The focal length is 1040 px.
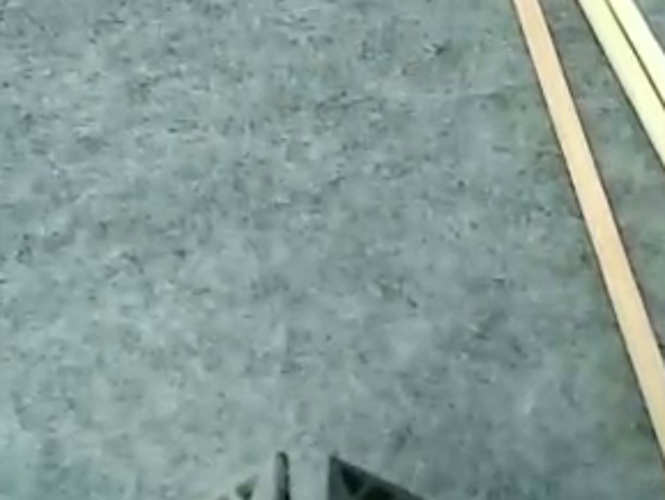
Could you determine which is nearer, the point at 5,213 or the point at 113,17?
the point at 5,213

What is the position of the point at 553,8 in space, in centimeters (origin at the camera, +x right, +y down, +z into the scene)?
(5.4, -5.9, 25.3)

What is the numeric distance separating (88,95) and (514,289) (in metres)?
0.105

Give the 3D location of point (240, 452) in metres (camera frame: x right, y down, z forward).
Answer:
(-0.017, 0.037, 0.190)

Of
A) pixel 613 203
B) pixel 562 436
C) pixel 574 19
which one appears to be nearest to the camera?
pixel 562 436

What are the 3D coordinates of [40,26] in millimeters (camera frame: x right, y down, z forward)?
(-68, -52, 252)

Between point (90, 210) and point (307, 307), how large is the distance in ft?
0.169

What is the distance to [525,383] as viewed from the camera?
0.643 feet

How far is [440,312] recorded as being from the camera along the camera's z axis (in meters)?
0.206

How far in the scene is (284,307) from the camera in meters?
0.207

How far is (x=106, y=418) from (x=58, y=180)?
5.8 cm

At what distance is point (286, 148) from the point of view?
230 millimetres

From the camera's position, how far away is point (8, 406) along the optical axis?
0.197m

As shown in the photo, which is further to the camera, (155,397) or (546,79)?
(546,79)

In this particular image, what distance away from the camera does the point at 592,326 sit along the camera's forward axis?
202mm

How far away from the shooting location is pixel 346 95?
9.38 inches

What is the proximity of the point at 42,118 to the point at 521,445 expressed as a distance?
0.417 ft

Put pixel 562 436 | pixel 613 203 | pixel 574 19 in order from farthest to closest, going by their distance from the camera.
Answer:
pixel 574 19 → pixel 613 203 → pixel 562 436

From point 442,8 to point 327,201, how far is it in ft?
0.209

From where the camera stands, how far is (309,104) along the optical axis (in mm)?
237

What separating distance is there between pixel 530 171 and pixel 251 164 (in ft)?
0.199

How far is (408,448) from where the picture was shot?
0.621 ft

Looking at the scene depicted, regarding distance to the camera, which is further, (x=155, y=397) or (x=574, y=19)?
(x=574, y=19)
